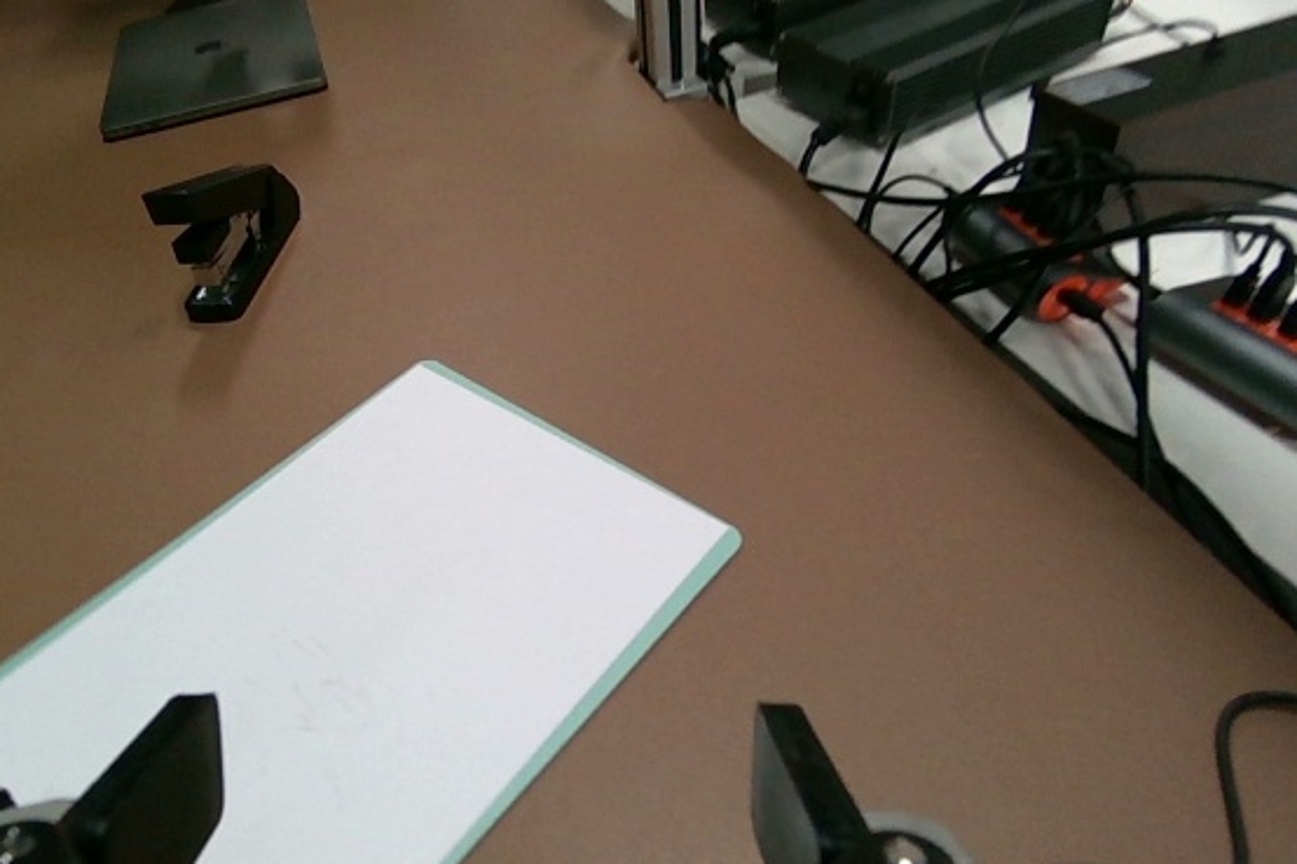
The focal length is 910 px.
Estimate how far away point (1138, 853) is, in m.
0.29
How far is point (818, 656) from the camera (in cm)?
36.2
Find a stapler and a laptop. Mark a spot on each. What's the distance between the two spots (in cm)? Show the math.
Stapler: at (239, 211), depth ≈ 59.9 cm
Laptop: at (200, 62), depth ≈ 92.5 cm
Offset in the image plane ≈ 27.0 cm
Depth offset = 92.5 - 59.9 = 32.6 cm
Distance = √(offset in the image plane² + depth offset²) = √(27.0² + 32.6²) = 42.3 cm
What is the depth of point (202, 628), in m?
0.41
